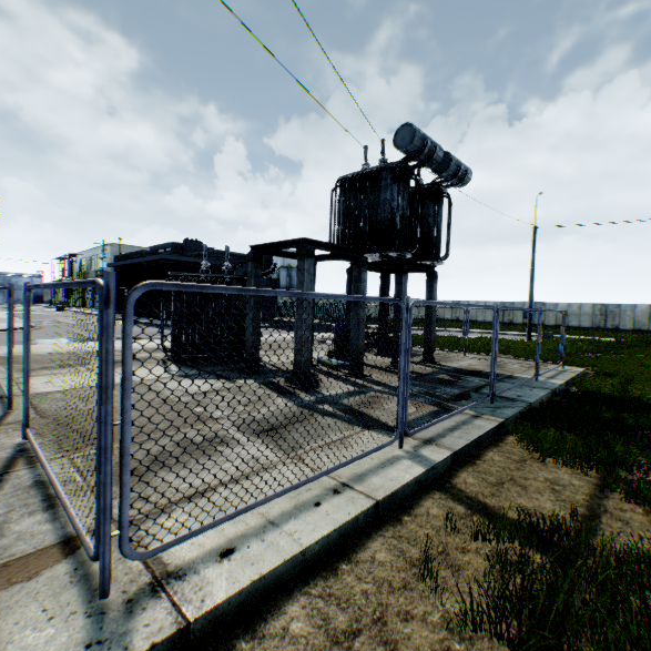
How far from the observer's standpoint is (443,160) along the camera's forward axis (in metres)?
12.1

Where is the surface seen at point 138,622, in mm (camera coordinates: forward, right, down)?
(2324, -1183, 1876)

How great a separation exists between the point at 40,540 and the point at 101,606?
1089 millimetres

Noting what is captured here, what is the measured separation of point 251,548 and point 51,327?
2811 cm

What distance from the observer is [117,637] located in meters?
2.22

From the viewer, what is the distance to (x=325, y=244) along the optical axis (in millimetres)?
9161

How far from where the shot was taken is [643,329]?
37.5m

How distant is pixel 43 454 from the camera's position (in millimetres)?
4257

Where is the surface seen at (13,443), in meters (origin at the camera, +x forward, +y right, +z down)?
(5.01, -4.27, 1.60)

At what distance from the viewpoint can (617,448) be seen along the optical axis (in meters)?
5.60

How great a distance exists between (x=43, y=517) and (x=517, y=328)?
42611mm

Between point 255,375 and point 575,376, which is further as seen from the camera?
point 575,376

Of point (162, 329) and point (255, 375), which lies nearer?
point (255, 375)

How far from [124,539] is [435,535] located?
2.74m

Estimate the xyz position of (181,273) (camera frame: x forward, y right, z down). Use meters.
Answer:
(11.79, -4.75, -1.75)

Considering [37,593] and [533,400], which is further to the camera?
[533,400]

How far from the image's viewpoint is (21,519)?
3336mm

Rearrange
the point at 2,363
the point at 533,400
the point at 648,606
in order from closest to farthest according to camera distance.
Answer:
1. the point at 648,606
2. the point at 533,400
3. the point at 2,363

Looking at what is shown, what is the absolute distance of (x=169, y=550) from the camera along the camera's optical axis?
2.98 m

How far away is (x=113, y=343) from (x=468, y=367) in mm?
12261

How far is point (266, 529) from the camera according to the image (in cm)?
328

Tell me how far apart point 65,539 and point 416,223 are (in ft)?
37.6

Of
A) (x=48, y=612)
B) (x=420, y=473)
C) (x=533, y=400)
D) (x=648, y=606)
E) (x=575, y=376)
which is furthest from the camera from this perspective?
(x=575, y=376)
